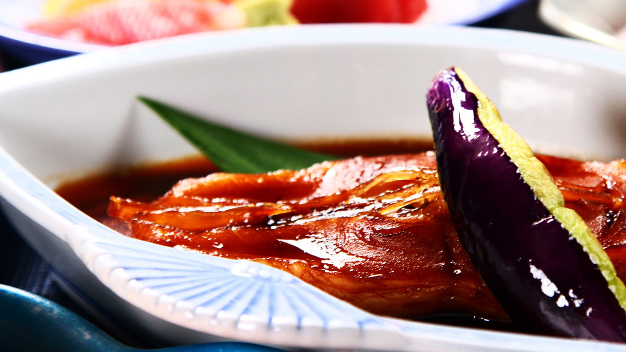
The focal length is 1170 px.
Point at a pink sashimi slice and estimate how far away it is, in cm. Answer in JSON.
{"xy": [141, 19], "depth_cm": 31.8}
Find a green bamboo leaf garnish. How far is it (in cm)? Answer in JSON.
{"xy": [234, 145], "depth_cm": 25.5}
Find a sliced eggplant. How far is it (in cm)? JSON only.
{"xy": [522, 223], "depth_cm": 19.7}
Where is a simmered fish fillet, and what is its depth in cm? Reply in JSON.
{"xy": [419, 241], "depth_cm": 21.3}
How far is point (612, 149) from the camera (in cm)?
25.7
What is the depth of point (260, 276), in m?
0.193
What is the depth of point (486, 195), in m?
0.200
